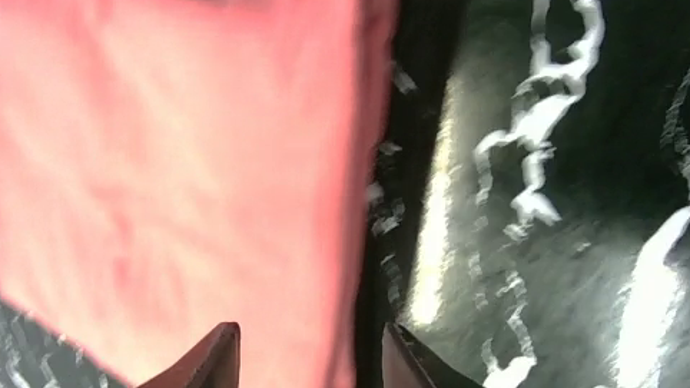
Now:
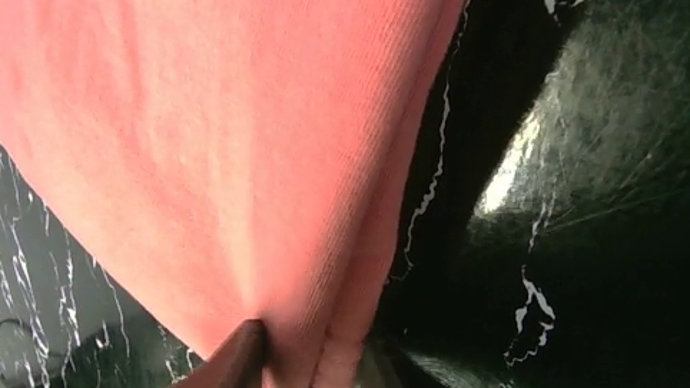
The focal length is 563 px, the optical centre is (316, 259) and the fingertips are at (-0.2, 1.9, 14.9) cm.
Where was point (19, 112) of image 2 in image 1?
[48, 282]
